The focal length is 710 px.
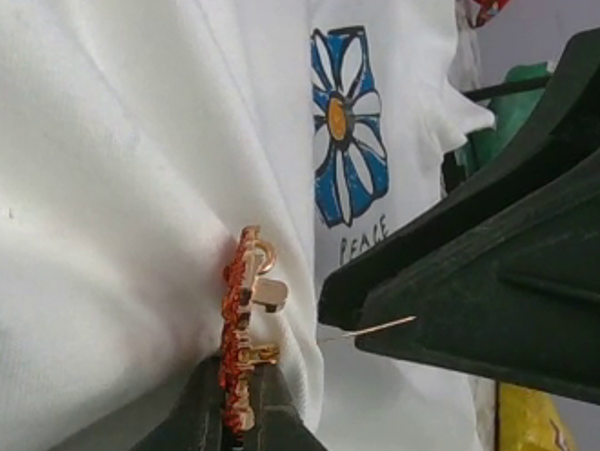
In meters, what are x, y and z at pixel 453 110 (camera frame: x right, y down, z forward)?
(0.095, -0.071, 0.454)

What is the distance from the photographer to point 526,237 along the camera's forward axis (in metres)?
0.165

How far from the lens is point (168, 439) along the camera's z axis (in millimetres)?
98

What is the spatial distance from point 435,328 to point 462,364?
0.011 meters

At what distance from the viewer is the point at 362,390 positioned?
0.856ft

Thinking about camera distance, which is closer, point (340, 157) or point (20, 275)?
point (20, 275)

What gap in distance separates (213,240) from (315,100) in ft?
0.428

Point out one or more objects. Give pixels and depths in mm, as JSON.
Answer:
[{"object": "orange-red brooch", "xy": [237, 324], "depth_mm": 128}]

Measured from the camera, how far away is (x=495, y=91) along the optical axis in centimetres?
50.9

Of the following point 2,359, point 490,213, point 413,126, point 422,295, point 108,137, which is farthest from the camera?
point 413,126

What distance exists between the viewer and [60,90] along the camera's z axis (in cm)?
11.7

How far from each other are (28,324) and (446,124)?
1.060ft

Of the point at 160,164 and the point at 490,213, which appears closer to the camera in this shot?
the point at 160,164

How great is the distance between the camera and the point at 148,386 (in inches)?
5.15

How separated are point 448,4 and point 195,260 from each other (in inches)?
13.54

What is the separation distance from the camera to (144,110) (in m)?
0.143

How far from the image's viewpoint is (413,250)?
18.3 cm

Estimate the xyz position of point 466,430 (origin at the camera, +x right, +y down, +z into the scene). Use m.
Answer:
(0.098, 0.121, 0.415)
